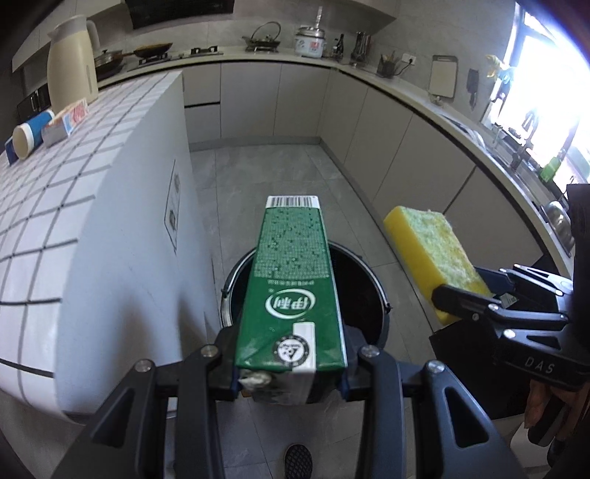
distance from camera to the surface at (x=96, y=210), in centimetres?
10.7 cm
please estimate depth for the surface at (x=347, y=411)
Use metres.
0.745 m
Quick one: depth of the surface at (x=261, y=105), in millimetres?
1452 mm
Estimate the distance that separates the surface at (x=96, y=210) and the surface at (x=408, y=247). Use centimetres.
21.8 cm
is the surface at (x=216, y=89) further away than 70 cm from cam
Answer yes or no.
yes
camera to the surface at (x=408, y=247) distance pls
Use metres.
0.147 m
